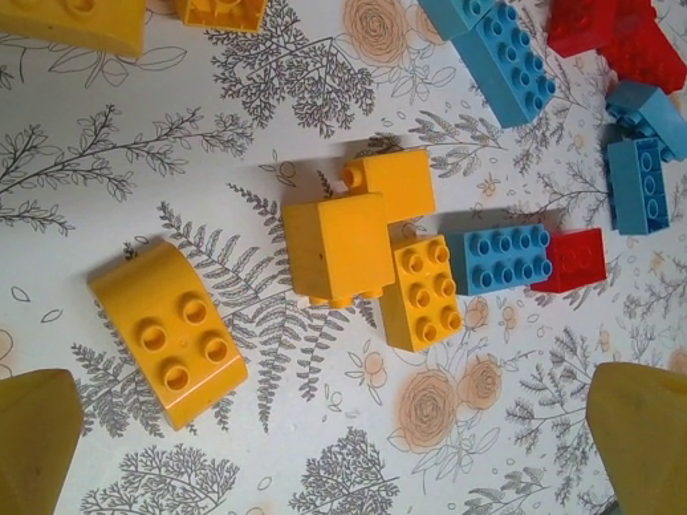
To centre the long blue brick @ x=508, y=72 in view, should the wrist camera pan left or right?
right
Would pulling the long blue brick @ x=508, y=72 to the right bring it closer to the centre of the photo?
no
